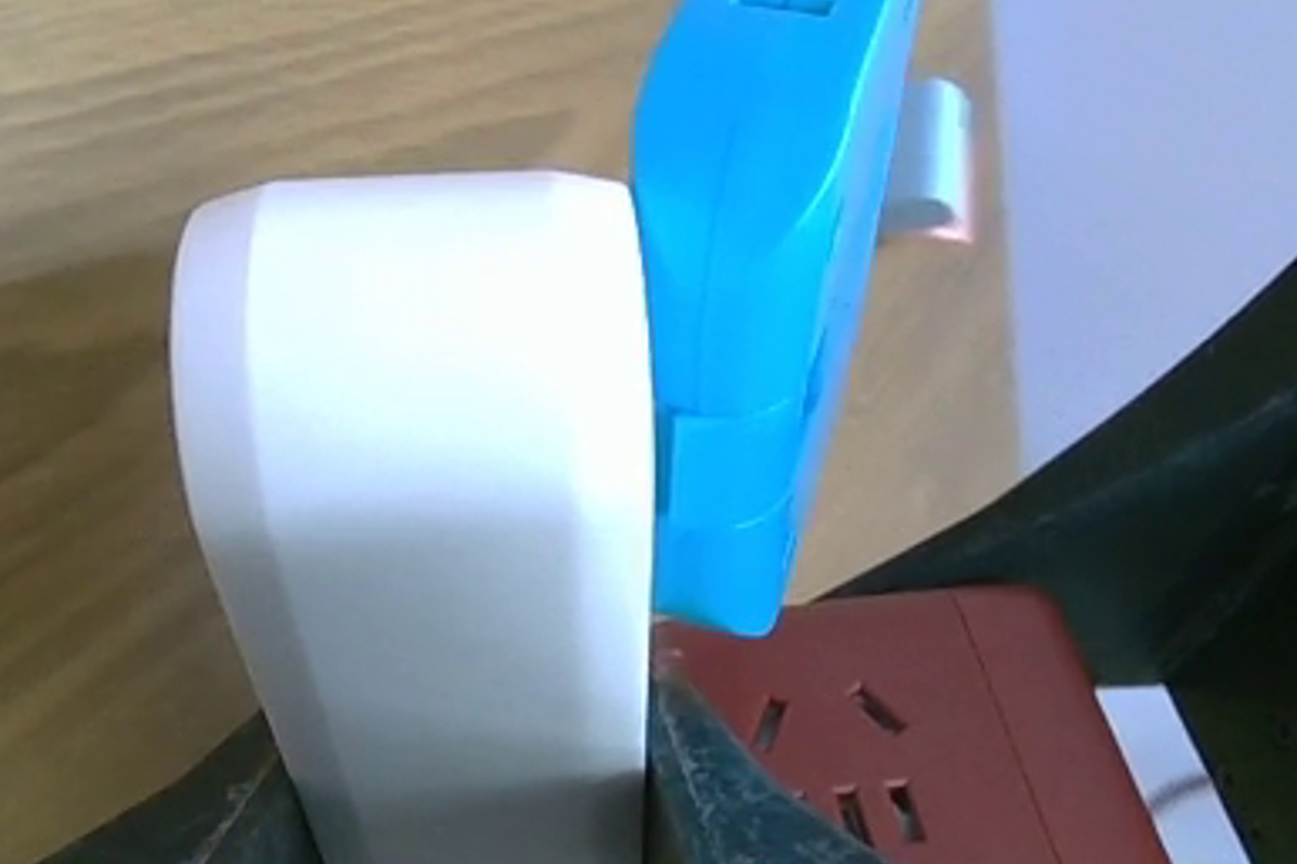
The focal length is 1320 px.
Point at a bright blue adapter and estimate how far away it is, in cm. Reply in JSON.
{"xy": [771, 95], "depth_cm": 9.9}
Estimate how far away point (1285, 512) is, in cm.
18.5
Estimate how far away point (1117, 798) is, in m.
0.15
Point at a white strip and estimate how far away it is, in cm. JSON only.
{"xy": [404, 354], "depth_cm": 8.3}
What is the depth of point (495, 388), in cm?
8.3
